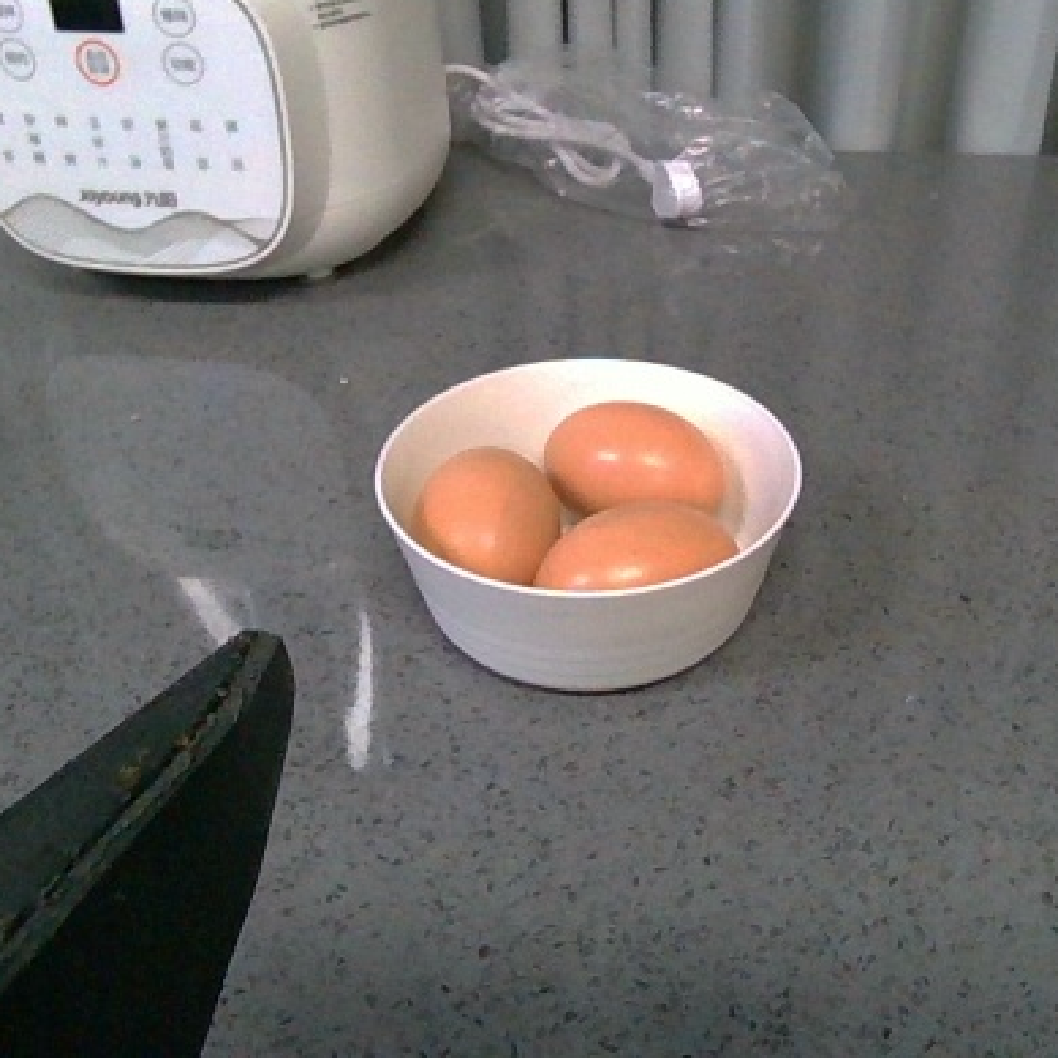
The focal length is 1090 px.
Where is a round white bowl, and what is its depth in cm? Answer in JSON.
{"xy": [648, 635], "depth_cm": 27.0}
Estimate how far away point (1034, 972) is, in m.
0.226
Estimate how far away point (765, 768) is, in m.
0.270
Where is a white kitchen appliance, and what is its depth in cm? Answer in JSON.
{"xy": [189, 25], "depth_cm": 42.5}
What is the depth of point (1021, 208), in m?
0.615
